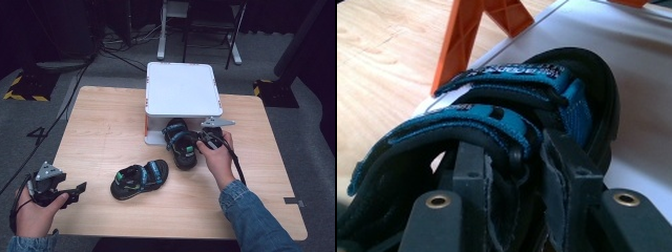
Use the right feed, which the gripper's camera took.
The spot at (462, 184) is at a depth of 7.2 cm.
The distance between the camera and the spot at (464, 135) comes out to 9.5 cm.
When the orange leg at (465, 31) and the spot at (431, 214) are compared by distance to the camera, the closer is the spot at (431, 214).
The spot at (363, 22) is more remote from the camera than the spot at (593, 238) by 31.2 cm.
